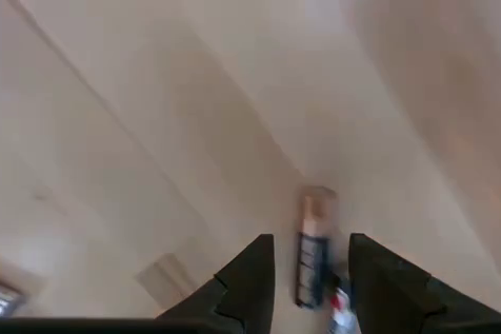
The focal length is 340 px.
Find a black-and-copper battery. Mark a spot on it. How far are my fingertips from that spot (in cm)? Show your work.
Where the fingertips would meet: at (309, 251), depth ≈ 10.9 cm
Black-and-copper battery: at (319, 198), depth ≈ 13.3 cm
Forward = object depth − fingertip depth = 13.3 − 10.9 = 2.4 cm
Right of the fingertips ≈ 0.6 cm
Down from the fingertips ≈ -1.7 cm
Straight-line distance = √(forward² + right² + down²) = √(2.4² + 0.6² + (-1.7)²) = 3.0 cm
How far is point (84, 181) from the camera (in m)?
0.14
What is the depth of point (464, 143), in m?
0.12
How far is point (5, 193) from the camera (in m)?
0.14
